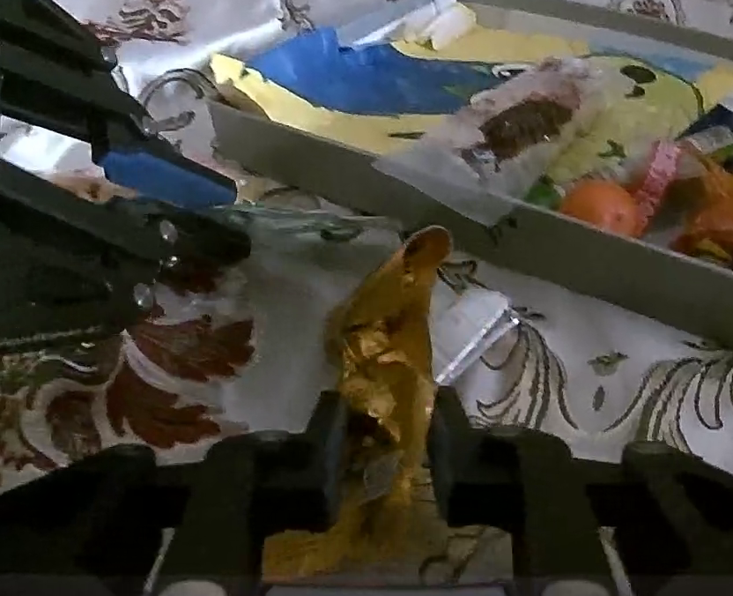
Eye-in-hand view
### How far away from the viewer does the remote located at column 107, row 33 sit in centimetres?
no remote in this image

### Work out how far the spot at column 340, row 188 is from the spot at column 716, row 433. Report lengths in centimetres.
19.0 cm

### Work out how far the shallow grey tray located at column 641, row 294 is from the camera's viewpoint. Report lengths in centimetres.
21.7 cm

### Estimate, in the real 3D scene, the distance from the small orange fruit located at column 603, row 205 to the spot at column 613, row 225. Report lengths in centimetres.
0.9 cm

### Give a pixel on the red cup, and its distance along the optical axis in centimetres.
not in this picture

